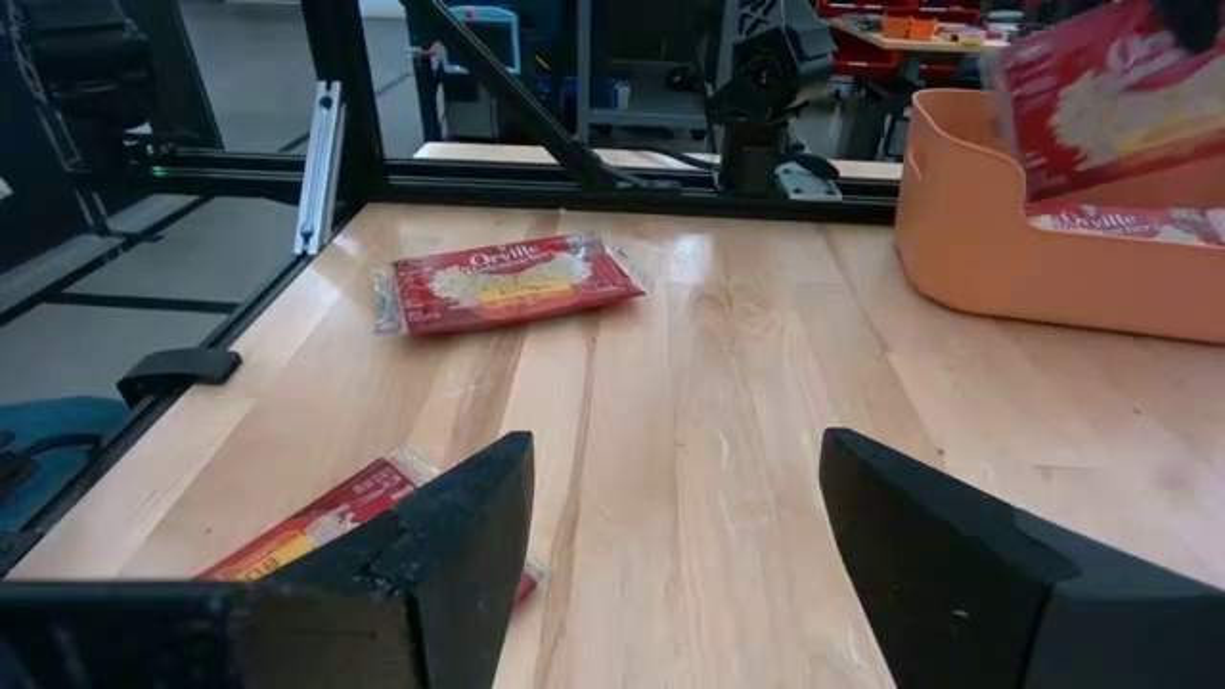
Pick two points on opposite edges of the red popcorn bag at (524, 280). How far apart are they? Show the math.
True size ≈ 17.6 cm
Edge pixels: (377, 303), (629, 265)
Apparent size = √((629 - 377)² + (303 - 265)²) = 255 px
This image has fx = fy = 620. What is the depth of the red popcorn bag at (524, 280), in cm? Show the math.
Depth = focal length × true size / apparent size = 620 × 17.6 / 255 = 42.8 cm
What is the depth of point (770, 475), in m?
0.304
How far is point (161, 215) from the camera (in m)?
2.469
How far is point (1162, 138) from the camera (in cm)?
38.8
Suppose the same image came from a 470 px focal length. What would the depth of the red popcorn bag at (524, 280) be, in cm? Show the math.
Depth = focal length × true size / apparent size = 470 × 17.6 / 255 = 32.4 cm
